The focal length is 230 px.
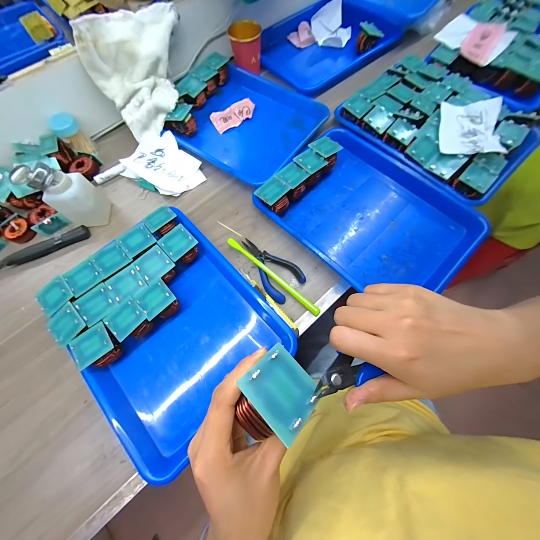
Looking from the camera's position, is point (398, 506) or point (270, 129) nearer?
point (398, 506)

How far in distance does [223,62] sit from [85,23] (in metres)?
0.258

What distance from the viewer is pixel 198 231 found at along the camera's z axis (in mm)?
394

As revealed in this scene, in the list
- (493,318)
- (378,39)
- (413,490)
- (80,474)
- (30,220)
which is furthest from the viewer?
(378,39)

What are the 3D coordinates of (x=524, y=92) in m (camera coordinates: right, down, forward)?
(0.573, -0.398, 0.526)

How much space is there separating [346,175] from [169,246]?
354mm

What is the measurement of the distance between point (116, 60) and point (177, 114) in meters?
0.125

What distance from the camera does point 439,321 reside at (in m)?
0.157

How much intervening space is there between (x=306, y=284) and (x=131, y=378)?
11.61 inches

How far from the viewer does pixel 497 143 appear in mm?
407

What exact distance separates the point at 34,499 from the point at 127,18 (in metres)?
0.765

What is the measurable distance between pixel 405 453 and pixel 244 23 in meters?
0.788

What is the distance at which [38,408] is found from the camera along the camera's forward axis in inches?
13.23

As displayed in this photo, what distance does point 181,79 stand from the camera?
52.4cm

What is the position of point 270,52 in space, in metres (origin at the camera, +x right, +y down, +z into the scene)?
(0.001, -0.575, 0.619)

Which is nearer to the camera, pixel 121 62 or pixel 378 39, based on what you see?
pixel 121 62

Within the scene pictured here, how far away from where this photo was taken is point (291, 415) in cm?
14.5

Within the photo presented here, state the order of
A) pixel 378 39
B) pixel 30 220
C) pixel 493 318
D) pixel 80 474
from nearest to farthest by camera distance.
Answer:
pixel 493 318 < pixel 80 474 < pixel 30 220 < pixel 378 39

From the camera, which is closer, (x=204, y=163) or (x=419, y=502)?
(x=419, y=502)

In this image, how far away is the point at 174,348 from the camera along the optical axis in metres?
0.351

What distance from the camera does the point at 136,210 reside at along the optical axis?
0.458m

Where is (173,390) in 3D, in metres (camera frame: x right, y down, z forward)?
(-0.137, 0.171, 0.331)

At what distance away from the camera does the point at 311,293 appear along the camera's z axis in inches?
14.83
